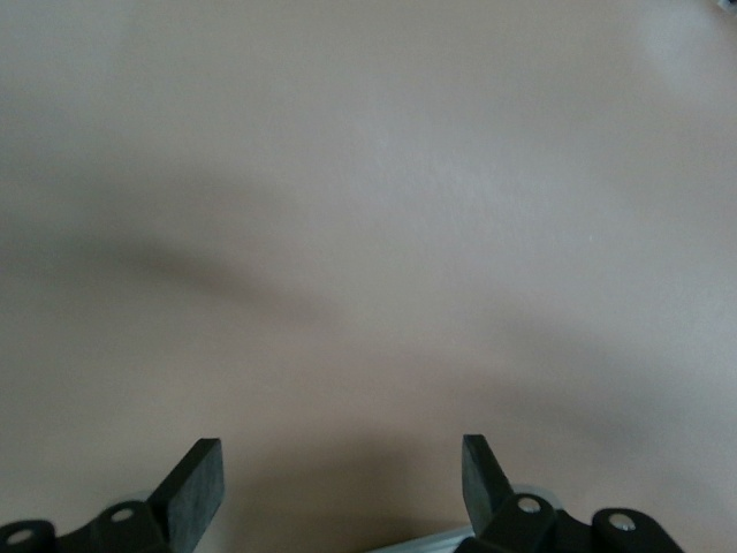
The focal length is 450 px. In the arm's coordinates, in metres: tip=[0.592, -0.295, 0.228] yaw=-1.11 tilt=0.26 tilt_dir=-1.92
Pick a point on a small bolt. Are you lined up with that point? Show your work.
Small bolt: pixel (620, 521)
Spot straight below the gripper: (310, 282)
Error right in the image ≈ 0.053 m
Error up in the image ≈ 0.026 m (measured in the arm's xy plane; from this camera angle, the point appears below the landing spot)
Image right, in the arm's axes = (cos(yaw), sin(yaw)) = (cos(-1.11), sin(-1.11)) = (0.445, -0.896)
Image up, in the arm's axes = (-sin(yaw), cos(yaw)) = (0.896, 0.445)
Move = error right × image right + error up × image up = 0.053 × (0.445, -0.896) + 0.026 × (0.896, 0.445) = (0.047, -0.036) m
Goal = tip + move = (0.592, -0.295) + (0.047, -0.036) = (0.639, -0.331) m
Distance to move = √(0.047² + (-0.036)²) = 0.059 m
Lined up (within 0.02 m)? 0.059 ≥ 0.02, so no
